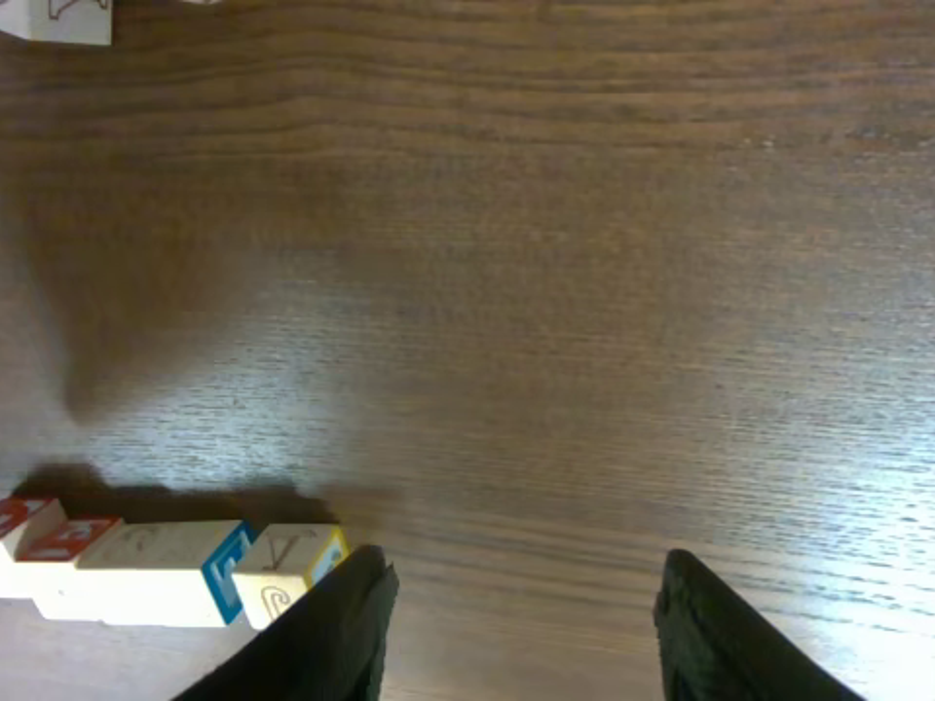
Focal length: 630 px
Is the pale wooden block near x=299, y=552 on the gripper's right or left side? left
How far is the fingertip position from the red-printed end block near x=61, y=546? 25.5 cm
What distance separates the pale wooden block near x=299, y=552 from the camera? 23.7 cm
